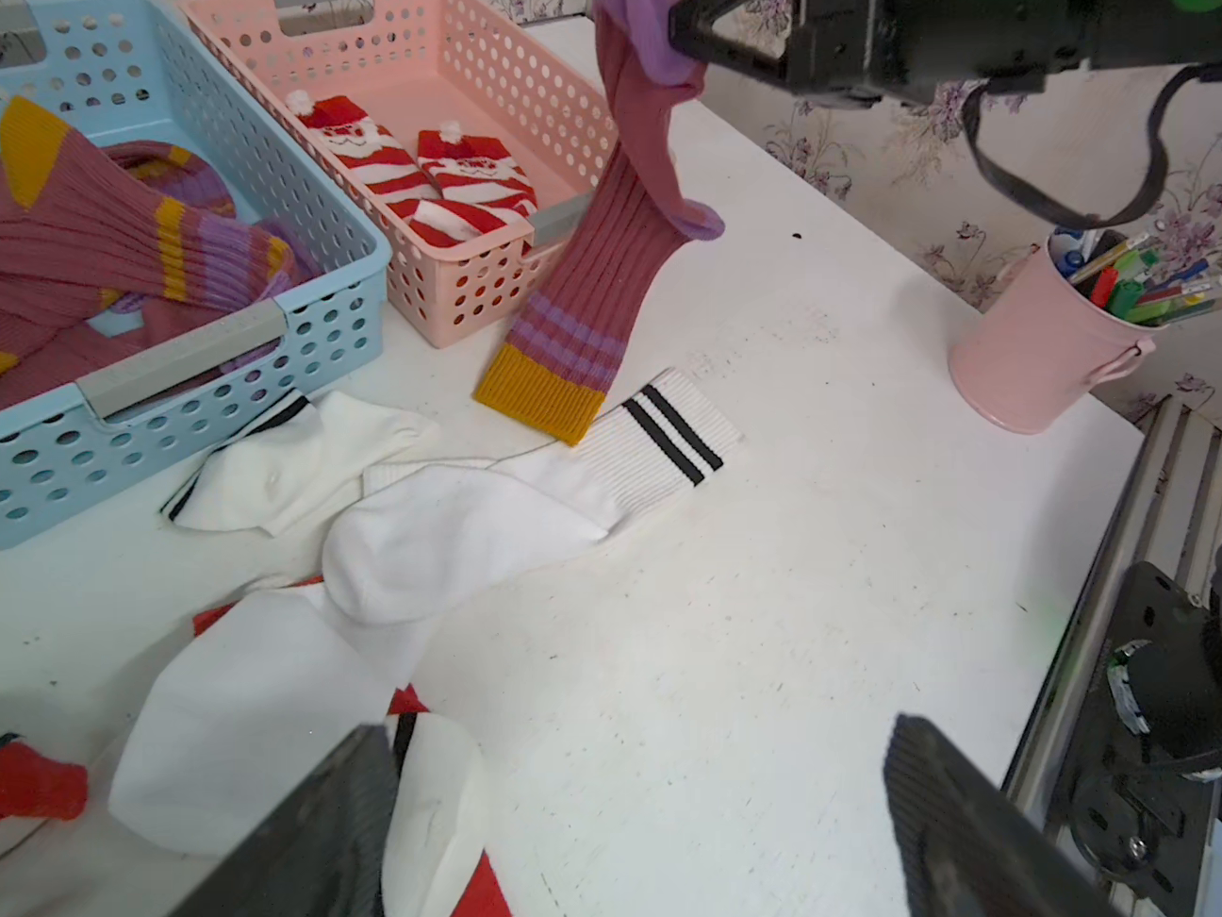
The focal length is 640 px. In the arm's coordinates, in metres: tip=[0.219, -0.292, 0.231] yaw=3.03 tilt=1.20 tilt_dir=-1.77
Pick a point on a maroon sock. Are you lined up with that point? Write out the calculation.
Maroon sock: at (613, 258)
Going straight down, the gripper lands at: (520, 899)
Error right in the image ≈ 0.011 m
Error up in the image ≈ 0.271 m
Image right, in the arm's axes = (cos(yaw), sin(yaw)) = (cos(3.03), sin(3.03)) = (-0.994, 0.111)
Image up, in the arm's axes = (-sin(yaw), cos(yaw)) = (-0.111, -0.994)
Move = error right × image right + error up × image up = 0.011 × (-0.994, 0.111) + 0.271 × (-0.111, -0.994) = (-0.041, -0.268) m
New position = tip + move = (0.219, -0.292) + (-0.041, -0.268) = (0.178, -0.560) m
Distance to move = √((-0.041)² + (-0.268)²) = 0.271 m
Lined up (within 0.02 m)? 0.271 ≥ 0.02, so no
